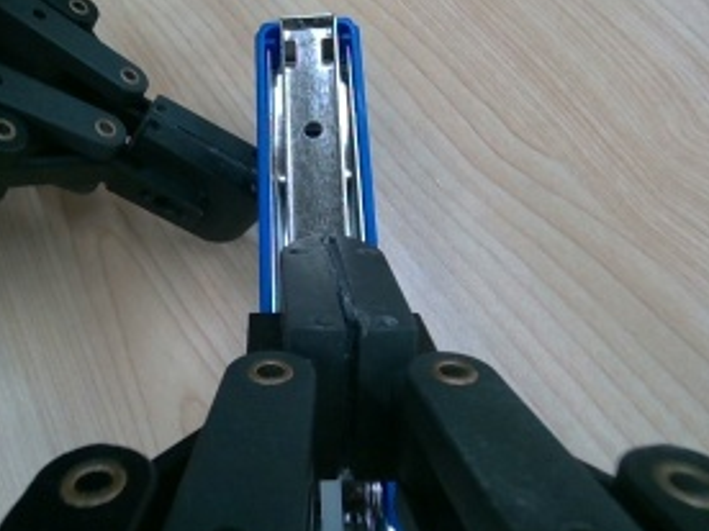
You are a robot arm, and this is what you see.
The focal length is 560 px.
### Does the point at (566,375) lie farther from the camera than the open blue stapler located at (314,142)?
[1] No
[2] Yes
2

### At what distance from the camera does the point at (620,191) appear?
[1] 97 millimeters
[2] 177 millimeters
2

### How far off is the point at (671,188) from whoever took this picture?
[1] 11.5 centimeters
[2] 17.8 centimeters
2

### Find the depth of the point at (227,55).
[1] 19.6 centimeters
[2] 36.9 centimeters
1

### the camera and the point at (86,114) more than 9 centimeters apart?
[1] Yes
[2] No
1

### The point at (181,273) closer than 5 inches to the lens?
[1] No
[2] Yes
1

